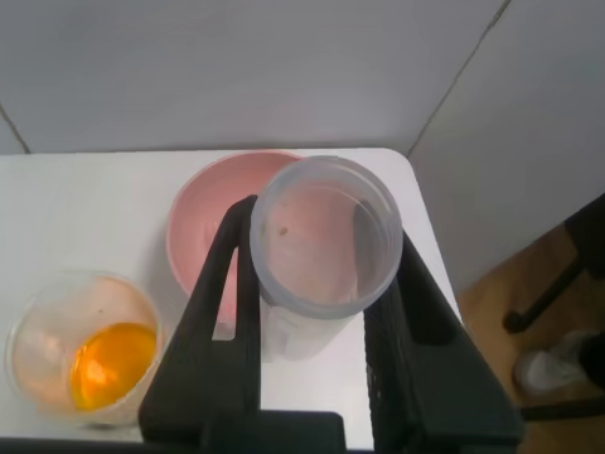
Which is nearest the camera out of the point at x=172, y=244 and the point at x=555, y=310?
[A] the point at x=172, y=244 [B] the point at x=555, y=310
A
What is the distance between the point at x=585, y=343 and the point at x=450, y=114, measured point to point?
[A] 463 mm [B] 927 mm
B
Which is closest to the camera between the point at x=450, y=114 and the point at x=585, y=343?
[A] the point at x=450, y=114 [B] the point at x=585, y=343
A
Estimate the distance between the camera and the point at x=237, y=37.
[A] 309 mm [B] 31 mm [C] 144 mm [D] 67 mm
A
